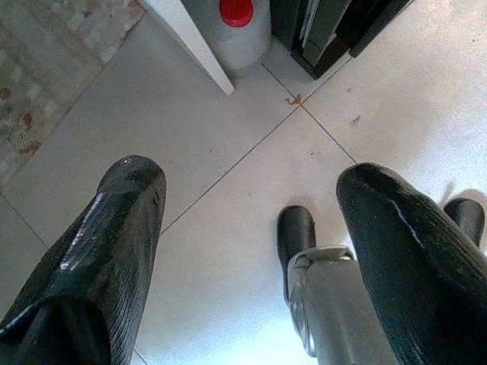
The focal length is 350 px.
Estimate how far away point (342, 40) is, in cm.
60.4
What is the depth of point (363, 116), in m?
0.638
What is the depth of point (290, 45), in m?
0.593
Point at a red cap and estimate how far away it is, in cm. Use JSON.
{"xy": [229, 15], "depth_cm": 45.3}
